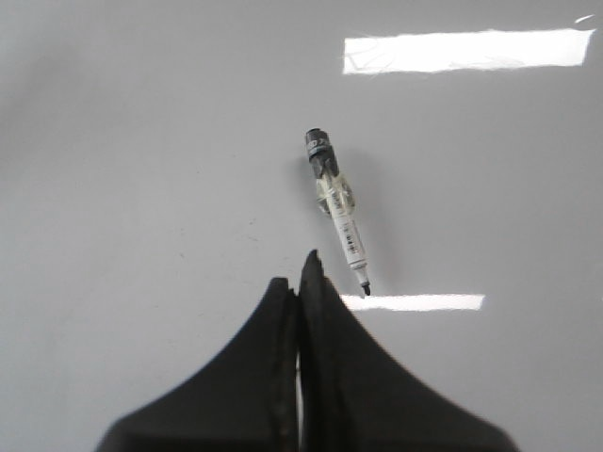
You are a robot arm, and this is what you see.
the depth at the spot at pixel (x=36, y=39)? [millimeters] It's about 429 millimeters away.
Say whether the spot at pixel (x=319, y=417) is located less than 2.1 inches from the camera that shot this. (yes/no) no
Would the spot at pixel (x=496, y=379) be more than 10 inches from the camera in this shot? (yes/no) yes
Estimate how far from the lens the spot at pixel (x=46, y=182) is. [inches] Looks like 15.6 inches.
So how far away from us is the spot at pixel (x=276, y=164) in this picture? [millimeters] I'd say 396 millimeters.
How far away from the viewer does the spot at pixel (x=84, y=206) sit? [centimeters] Depth: 39.0 centimeters.
